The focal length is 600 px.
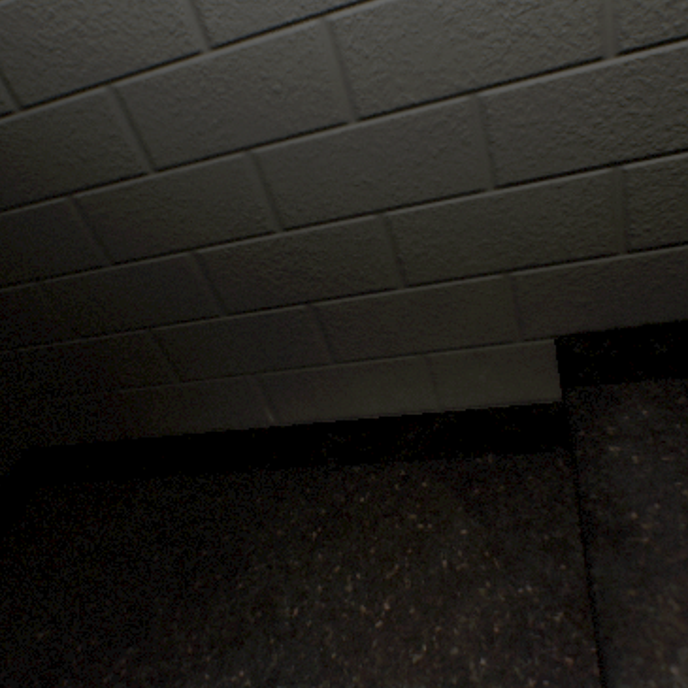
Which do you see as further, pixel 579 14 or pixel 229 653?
pixel 229 653

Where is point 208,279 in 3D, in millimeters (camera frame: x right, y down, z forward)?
(-284, -136, 1263)

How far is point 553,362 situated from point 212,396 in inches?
31.4

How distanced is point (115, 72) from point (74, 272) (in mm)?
471

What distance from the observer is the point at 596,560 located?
31.6 inches

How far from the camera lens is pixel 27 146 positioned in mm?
1146

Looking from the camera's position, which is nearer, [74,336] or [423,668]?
[423,668]

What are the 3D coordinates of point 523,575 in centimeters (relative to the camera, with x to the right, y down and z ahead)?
(30, 38, 101)

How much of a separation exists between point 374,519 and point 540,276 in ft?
1.85

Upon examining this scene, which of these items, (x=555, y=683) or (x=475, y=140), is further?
(x=475, y=140)

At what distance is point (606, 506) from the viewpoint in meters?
0.86

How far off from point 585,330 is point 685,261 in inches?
8.4

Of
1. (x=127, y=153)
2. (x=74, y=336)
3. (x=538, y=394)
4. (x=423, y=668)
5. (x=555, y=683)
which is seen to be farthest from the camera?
(x=74, y=336)

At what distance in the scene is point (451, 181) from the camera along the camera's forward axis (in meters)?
1.03

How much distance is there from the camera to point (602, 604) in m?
0.76

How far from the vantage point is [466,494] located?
1.17m

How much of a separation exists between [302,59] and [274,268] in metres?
0.41

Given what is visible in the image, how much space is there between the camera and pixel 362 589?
1.08 metres

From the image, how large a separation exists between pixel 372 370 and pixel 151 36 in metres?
0.76

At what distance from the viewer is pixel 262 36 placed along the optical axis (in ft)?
3.09

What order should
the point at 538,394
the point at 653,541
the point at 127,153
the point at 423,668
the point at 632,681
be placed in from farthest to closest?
the point at 538,394 → the point at 127,153 → the point at 423,668 → the point at 653,541 → the point at 632,681

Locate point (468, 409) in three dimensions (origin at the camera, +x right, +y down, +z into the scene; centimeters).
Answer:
(28, 14, 135)

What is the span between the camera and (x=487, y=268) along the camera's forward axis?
112 centimetres
